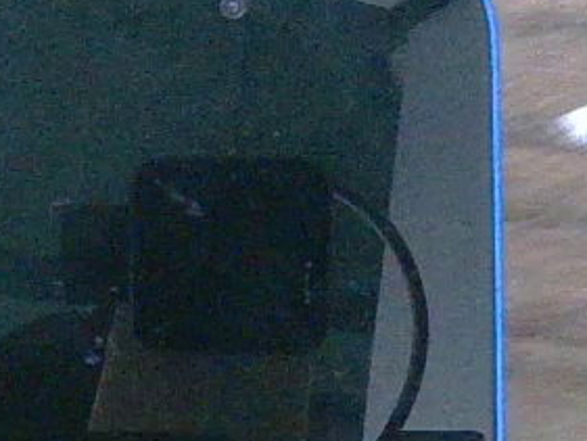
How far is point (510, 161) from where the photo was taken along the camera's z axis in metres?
0.114

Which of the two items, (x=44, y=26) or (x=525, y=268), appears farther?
(x=525, y=268)

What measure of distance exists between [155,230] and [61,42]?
22 mm

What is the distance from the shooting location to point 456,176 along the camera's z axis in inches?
3.56

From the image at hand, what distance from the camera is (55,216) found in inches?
3.35

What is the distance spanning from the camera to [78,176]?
3.37 inches

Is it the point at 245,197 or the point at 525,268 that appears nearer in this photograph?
the point at 245,197

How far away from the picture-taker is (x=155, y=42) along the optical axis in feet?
0.285

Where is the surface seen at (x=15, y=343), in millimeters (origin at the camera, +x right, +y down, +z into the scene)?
(-30, 13, 84)

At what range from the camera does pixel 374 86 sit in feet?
0.293

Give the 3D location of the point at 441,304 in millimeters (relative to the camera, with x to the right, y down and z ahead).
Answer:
(16, 9, 90)

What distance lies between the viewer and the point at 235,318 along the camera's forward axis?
87 mm

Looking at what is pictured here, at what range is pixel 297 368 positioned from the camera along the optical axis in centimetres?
8.7

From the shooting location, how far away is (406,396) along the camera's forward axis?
89mm

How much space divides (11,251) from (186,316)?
20 millimetres

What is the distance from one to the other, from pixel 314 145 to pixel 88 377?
0.113ft

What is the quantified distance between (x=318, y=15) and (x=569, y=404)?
0.208 feet

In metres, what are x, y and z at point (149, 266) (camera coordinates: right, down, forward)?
(-0.015, 0.005, 0.086)

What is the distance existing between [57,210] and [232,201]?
0.019 meters

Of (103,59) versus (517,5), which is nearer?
(103,59)
